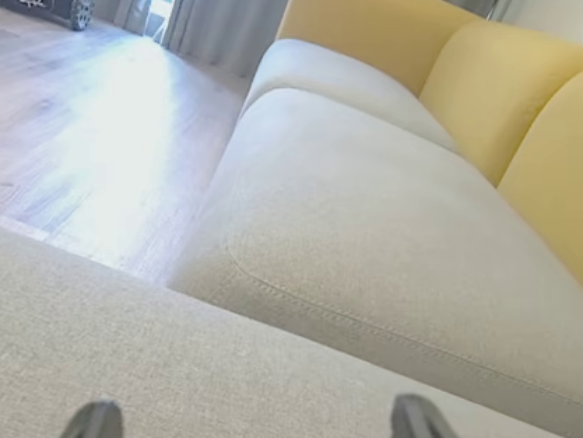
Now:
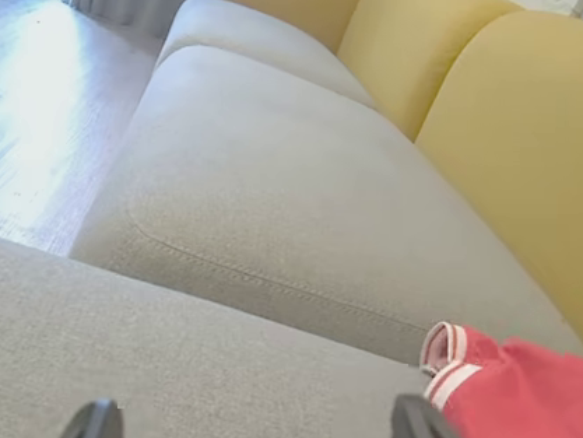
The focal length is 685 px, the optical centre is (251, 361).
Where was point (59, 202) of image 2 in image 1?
[147, 233]
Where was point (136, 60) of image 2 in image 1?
[221, 99]
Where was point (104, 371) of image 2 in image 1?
[223, 401]
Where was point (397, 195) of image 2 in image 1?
[483, 242]
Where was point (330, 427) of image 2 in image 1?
out of view
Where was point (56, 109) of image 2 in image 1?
[146, 144]
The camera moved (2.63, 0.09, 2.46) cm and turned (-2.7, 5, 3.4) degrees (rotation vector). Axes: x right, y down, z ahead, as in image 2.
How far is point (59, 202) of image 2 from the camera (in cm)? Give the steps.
Match in image 1: (147, 233)
Lens distortion: small
Corrected for the turn = (147, 233) rotated by (2.7, -5, -3.4) degrees = (75, 205)
Shift in x = 75 - 59 = 16 px
Pixels from centre = 75 - 251 = -176 px
Depth = (focal length * move right - pixels from centre * move ahead) / shift = (685 * 2.63 - (-176) * 2.46) / 16 = (1801.55 - (-432.96)) / 16 = 2234.51 / 16 = 139.7 cm
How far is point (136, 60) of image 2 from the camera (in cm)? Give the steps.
Match in image 1: (221, 99)
Lens distortion: small
Corrected for the turn = (221, 99) rotated by (2.7, -5, -3.4) degrees = (143, 63)
Shift in x = 143 - 136 = 7 px, too small to triangulate
Depth ~ 283.1 cm
